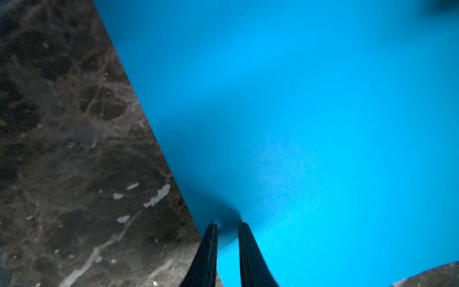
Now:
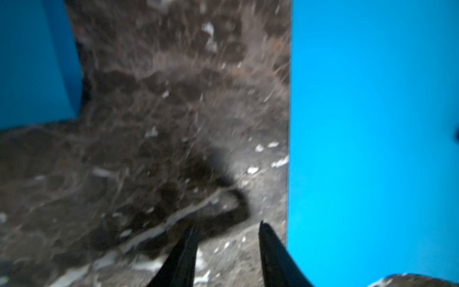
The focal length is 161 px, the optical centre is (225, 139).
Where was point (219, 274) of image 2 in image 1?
out of view
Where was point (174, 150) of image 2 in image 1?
[25, 230]
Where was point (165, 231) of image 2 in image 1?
out of view
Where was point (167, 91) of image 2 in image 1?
out of view
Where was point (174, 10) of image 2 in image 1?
out of view
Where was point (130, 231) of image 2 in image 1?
out of view
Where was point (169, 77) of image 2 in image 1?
out of view
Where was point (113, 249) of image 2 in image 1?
out of view
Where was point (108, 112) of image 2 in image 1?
out of view
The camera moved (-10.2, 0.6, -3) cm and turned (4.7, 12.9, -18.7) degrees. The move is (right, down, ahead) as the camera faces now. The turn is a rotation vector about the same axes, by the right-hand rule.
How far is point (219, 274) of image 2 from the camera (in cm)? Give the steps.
In image 1: out of view, so can't triangulate
Estimated depth ≈ 10.9 cm
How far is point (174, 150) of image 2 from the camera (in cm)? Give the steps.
In image 1: (25, 230)
Lens distortion: small, but non-square pixels can throw off triangulation
Estimated depth ≈ 8.5 cm
